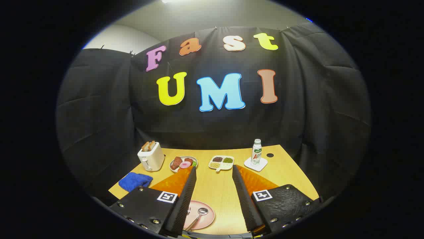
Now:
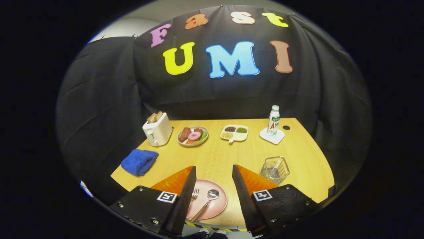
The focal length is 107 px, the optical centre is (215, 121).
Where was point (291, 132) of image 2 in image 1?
[274, 159]
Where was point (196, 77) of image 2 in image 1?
[187, 109]
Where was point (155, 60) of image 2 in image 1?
[149, 86]
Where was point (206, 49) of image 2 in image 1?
[197, 81]
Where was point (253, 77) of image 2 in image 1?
[239, 110]
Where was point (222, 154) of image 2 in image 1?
[210, 181]
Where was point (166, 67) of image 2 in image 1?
[159, 96]
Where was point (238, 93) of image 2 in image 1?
[225, 125]
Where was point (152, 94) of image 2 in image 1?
[145, 120]
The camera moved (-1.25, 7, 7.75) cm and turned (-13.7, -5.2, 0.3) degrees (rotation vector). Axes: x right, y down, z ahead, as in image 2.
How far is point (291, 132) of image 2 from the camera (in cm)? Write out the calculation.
In image 1: (274, 159)
Lens distortion: too large to triangulate
Depth by eye ≈ 53.3 cm
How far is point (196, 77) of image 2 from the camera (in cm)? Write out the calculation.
In image 1: (187, 109)
Lens distortion: too large to triangulate
Depth by eye ≈ 71.2 cm
